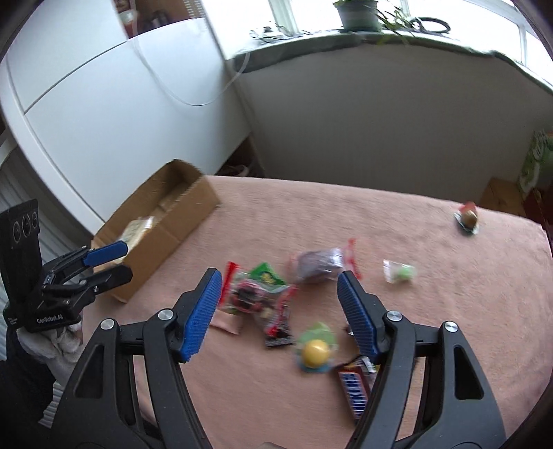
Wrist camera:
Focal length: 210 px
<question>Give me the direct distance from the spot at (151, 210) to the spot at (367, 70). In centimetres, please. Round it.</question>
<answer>62 centimetres</answer>
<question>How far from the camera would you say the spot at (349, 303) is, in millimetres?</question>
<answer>90 millimetres</answer>
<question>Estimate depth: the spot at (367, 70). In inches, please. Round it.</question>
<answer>17 inches</answer>
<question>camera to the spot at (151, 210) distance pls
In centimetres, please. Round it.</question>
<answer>38 centimetres</answer>
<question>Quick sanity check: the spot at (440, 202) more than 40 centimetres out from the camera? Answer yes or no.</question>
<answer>no</answer>
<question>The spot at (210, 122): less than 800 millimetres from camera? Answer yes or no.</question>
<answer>yes</answer>
